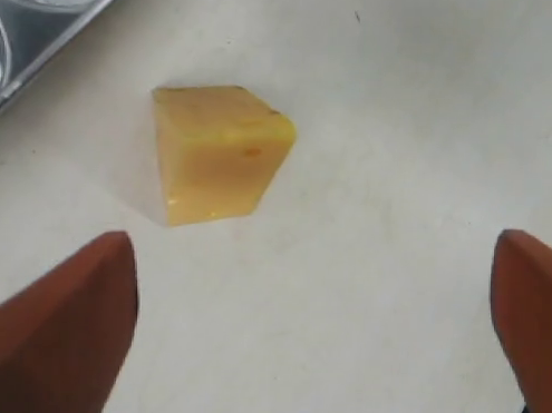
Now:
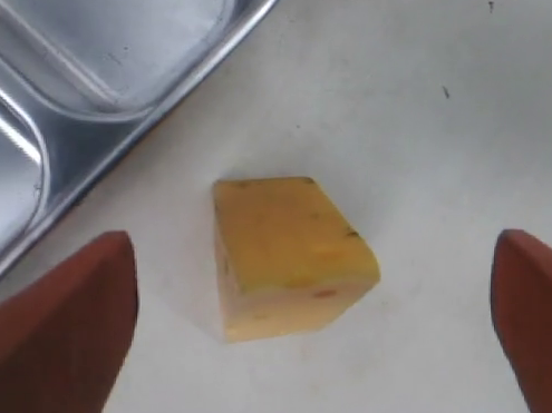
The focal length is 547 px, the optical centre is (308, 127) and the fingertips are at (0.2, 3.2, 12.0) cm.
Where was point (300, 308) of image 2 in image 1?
[231, 171]
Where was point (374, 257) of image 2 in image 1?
[292, 124]
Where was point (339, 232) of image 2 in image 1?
[263, 111]
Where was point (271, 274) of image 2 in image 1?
[207, 133]
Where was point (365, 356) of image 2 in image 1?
[287, 236]
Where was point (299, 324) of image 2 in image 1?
[230, 200]
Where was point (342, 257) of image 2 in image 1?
[266, 124]
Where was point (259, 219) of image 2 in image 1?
[196, 106]
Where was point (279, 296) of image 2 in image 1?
[213, 150]
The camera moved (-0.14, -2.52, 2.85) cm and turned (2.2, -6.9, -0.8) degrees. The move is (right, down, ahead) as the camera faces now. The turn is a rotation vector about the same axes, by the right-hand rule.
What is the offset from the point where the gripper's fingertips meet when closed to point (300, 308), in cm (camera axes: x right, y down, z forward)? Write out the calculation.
Same point in image 1: (231, 171)
Lens distortion: small
Without the rotation = (231, 171) rotated by (-2.2, 6.9, 0.8) degrees = (296, 191)
Parallax in y = 191 - 308 = -117 px
Pixels from centre = 191 - 127 = 64 px
Depth = (focal length * move down - pixels from centre * move ahead) / parallax = (547 * (-2.52) - 64 * 2.85) / (-117) = (-1378.44 - 182.4) / (-117) = -1560.84 / (-117) = 13.3 cm
Right of the camera = (x - centre x) * depth / focal length = (300 - 308) * 13.3 / 547 = -0.2 cm
Down from the camera = (y - centre y) * depth / focal length = (308 - 127) * 13.3 / 547 = 4.4 cm
Offset = (right, down, depth) - fingertips = (-0.2, 4.4, 13.3) - (0.2, 3.2, 12.0) = (-0.4, 1.2, 1.3) cm
Between the fingers? maybe
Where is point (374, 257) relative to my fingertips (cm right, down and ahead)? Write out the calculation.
Same point in image 1: (292, 124)
Lens distortion: small
Without the rotation = (292, 124) rotated by (-2.2, 6.9, 0.8) degrees = (358, 145)
Parallax in y = 145 - 257 = -112 px
Pixels from centre = 145 - 127 = 18 px
Depth = (focal length * move down - pixels from centre * move ahead) / parallax = (547 * (-2.52) - 18 * 2.85) / (-112) = (-1378.44 - 51.3) / (-112) = -1429.74 / (-112) = 12.8 cm
Right of the camera = (x - centre x) * depth / focal length = (374 - 308) * 12.8 / 547 = 1.5 cm
Down from the camera = (y - centre y) * depth / focal length = (257 - 127) * 12.8 / 547 = 3.0 cm
Offset = (right, down, depth) - fingertips = (1.5, 3.0, 12.8) - (0.2, 3.2, 12.0) = (1.3, -0.2, 0.8) cm
Between the fingers? maybe
